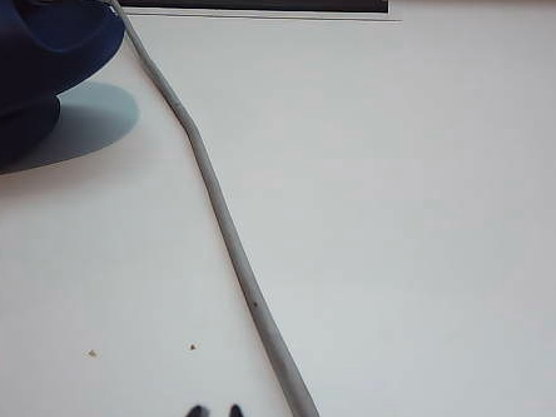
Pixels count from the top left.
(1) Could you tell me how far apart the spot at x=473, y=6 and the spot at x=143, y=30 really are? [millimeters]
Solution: 305 mm
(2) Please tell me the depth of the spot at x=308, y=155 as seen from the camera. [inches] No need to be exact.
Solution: 14 in
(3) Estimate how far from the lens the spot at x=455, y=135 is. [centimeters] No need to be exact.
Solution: 36 cm
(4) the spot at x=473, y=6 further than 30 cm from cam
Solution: yes
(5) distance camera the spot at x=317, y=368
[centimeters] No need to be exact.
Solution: 23 cm
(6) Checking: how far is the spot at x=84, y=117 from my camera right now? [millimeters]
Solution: 394 mm
